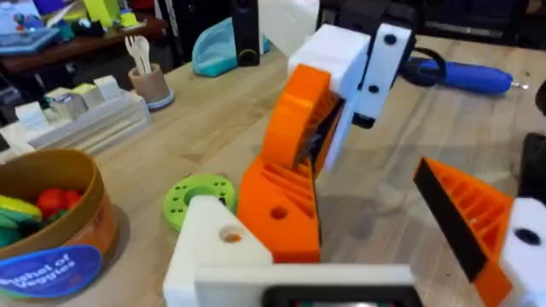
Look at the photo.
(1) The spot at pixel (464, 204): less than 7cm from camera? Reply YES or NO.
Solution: NO
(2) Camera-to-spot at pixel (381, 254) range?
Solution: around 32.7cm
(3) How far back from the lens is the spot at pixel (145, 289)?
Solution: around 30.9cm
